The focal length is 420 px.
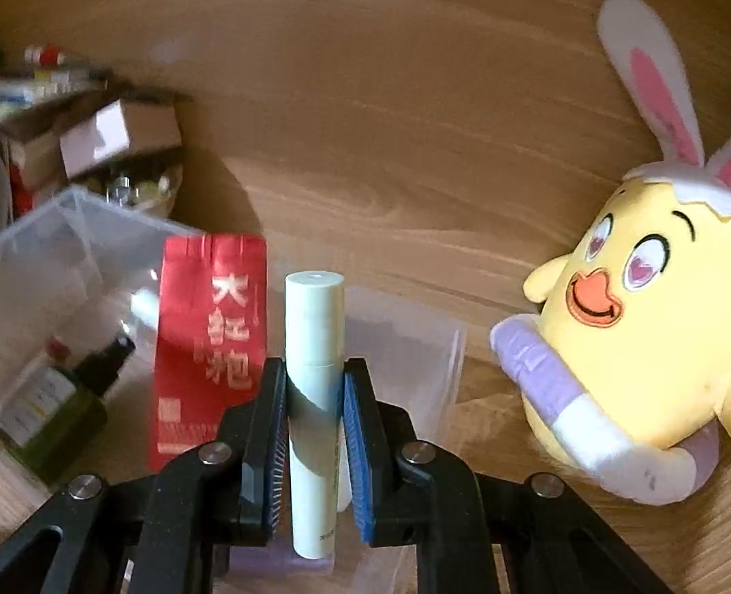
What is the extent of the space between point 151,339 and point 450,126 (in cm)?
24.3

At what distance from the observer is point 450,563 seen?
51mm

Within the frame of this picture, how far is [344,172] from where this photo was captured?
0.302m

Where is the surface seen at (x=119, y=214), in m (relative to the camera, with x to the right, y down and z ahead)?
(-0.147, -0.049, 0.218)

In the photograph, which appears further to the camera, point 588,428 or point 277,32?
point 277,32

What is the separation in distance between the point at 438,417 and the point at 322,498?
0.061 meters

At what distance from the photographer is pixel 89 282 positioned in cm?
25.4

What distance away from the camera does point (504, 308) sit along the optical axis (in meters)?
0.337

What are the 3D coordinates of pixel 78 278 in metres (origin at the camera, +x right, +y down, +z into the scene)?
(-0.200, -0.010, 0.245)

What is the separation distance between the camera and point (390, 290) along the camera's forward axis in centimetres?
35.2

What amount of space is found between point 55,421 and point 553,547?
19.6cm

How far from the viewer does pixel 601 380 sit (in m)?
0.174

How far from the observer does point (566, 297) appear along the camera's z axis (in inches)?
8.58

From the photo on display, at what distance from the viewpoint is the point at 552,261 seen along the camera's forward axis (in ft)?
0.973

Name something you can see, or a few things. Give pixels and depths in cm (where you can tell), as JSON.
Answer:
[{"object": "dark spray bottle", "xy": [58, 402], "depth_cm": 15.3}, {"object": "red packet", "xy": [208, 349], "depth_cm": 19.0}, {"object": "upright pale green tube", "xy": [315, 321], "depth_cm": 10.6}, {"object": "yellow bunny-eared plush", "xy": [657, 321], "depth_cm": 15.8}, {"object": "clear plastic bin", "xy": [445, 362]}]

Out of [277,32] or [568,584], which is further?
[277,32]

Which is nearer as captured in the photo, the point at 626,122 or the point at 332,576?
the point at 332,576
